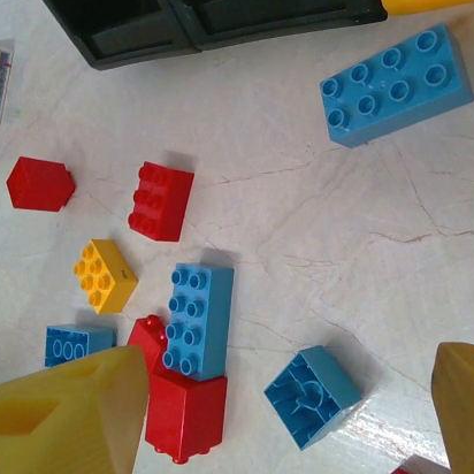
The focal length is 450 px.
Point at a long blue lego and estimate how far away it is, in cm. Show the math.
Pixel: (413, 82)
Edges: (326, 113), (461, 60)
Size in the image = √((461 - 326)² + (113 - 60)²) = 145 px
Actual size ≈ 6.2 cm
Distance from the camera = focal length × actual size / size in the image = 450 × 6.2 / 145 = 19.2 cm
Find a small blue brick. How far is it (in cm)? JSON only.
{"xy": [70, 342], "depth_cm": 34.1}
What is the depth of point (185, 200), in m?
0.303
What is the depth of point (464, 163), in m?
0.196
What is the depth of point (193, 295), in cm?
26.4
